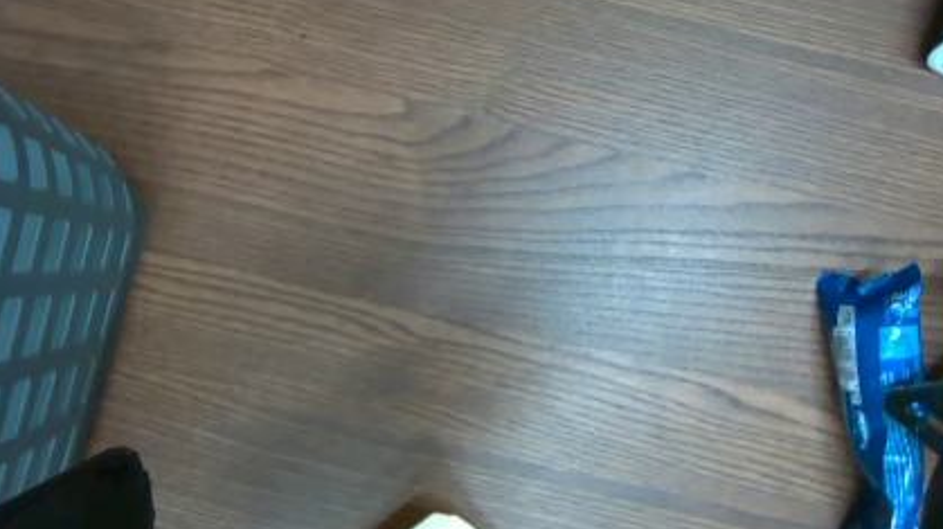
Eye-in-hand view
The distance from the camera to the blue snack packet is 0.417 meters.
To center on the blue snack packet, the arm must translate right.
